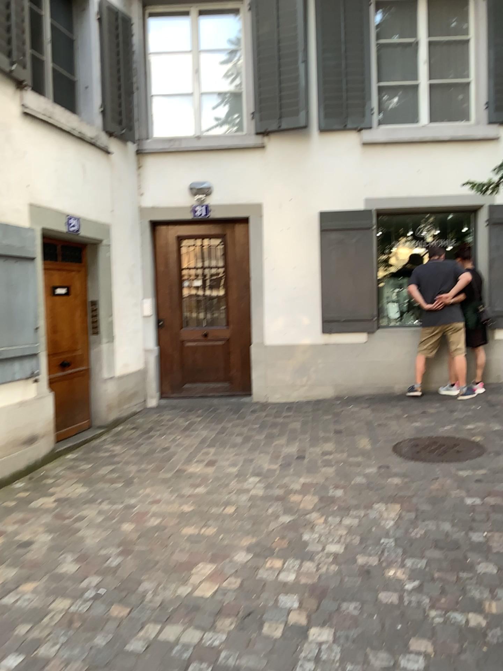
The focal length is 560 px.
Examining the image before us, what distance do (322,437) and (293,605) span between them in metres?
2.50

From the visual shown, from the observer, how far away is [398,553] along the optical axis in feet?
9.54

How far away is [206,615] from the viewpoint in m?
2.47

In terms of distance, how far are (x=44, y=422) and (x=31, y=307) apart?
1063 millimetres

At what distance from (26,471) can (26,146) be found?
268 centimetres

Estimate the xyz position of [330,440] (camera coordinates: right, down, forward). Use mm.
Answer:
(675, 929, 4867)

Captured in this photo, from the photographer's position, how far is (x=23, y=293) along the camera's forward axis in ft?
14.4

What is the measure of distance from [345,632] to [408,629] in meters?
0.26

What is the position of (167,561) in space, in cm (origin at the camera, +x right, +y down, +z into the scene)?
(-45, 120, 296)

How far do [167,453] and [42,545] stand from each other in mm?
1703

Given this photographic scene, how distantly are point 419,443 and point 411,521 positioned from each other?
1415mm

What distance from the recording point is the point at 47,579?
2834mm

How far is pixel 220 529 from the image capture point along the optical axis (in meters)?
3.30

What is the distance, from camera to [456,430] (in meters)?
4.82

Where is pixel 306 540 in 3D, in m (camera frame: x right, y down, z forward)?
(0.30, 1.15, 3.11)

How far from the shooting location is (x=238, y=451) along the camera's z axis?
4754 mm

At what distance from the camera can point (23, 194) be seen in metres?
4.53

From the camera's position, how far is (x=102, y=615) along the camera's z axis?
98.9 inches
